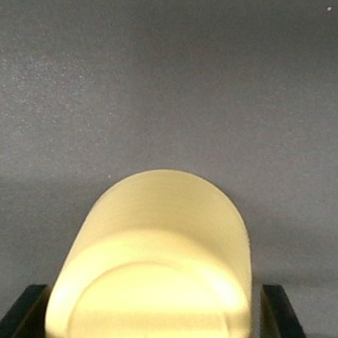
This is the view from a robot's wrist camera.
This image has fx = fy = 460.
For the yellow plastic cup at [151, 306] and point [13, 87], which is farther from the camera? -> Point [13, 87].
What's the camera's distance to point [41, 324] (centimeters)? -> 14.8 cm.
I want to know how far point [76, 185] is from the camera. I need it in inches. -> 8.0 in.
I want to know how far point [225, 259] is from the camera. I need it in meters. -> 0.129 m.
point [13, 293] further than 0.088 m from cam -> Yes.
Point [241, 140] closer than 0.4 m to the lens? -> Yes.
